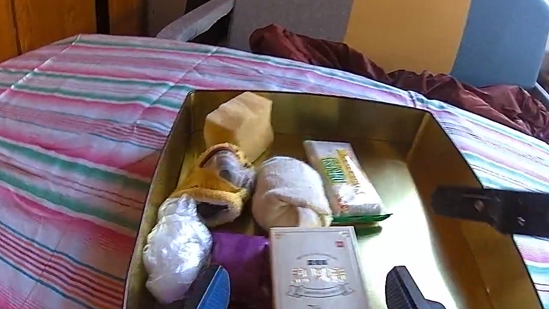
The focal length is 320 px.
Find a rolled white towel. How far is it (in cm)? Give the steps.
Position in the image: (285, 192)
Opposite edges: (251, 197), (323, 188)
Size in the image = sqrt((323 - 251)^2 + (197 - 188)^2) = 73 px
Actual size: about 5.5 cm
Distance from the camera = focal length * actual size / size in the image = 320 * 5.5 / 73 = 24.1 cm
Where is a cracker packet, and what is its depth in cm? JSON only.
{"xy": [345, 179], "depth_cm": 28.3}
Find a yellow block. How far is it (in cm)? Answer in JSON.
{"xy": [242, 122], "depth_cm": 26.8}
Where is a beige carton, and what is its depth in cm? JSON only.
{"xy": [327, 300], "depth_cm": 15.7}
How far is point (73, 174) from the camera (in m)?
0.26
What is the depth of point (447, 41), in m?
0.90
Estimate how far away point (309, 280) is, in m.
0.17
